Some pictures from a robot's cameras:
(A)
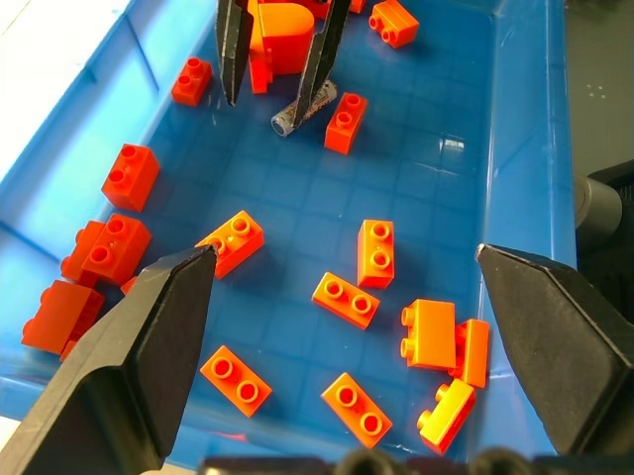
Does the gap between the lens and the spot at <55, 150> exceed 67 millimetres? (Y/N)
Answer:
Y.
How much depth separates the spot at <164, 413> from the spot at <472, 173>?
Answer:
About 162 millimetres.
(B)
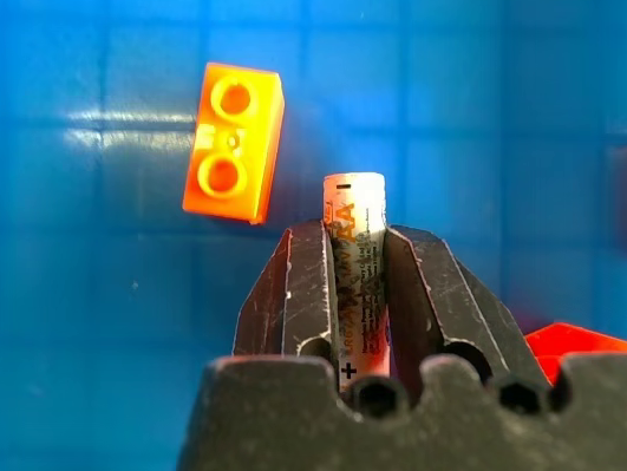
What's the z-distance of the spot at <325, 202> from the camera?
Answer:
About 104 millimetres.
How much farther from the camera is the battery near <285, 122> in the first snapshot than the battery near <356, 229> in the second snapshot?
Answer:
127 millimetres.
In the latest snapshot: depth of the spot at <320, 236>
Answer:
About 98 millimetres.
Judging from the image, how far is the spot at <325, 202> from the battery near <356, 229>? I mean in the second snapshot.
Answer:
About 9 millimetres.
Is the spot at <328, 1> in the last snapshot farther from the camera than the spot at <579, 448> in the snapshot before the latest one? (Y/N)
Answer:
Y.
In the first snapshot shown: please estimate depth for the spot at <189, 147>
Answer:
About 223 millimetres.
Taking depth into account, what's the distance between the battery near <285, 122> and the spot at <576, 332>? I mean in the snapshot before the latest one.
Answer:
About 193 millimetres.
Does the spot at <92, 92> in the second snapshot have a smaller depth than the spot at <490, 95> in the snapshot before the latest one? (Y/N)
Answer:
Y.
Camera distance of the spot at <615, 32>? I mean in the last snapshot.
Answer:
About 110 millimetres.
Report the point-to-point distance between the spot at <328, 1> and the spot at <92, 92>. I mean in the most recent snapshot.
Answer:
About 60 millimetres.
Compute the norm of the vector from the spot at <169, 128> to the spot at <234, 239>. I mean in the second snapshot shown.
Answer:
About 31 millimetres.
